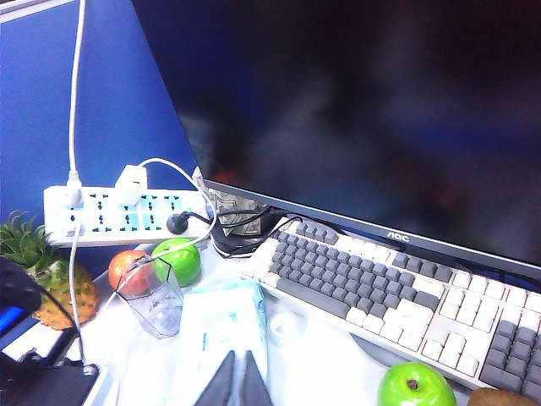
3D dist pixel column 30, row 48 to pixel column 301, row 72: 44.1cm
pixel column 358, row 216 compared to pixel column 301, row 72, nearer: pixel column 301, row 72
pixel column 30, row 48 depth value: 55.3cm
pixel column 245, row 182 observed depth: 51.9cm
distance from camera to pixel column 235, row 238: 68.9cm
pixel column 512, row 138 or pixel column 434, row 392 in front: pixel column 512, row 138
